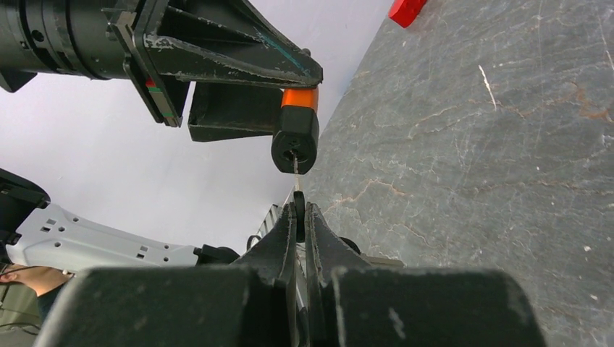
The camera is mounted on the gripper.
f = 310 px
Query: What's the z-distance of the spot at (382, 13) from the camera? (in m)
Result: Maybe 0.679 m.
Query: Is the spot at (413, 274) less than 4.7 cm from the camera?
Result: yes
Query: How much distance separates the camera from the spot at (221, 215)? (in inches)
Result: Close to 29.2 in.
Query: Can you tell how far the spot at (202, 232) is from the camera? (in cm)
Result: Roughly 74.2 cm from the viewpoint.
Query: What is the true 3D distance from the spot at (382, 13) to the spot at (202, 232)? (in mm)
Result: I'd say 645 mm.
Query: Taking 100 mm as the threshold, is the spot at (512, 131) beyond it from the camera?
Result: yes
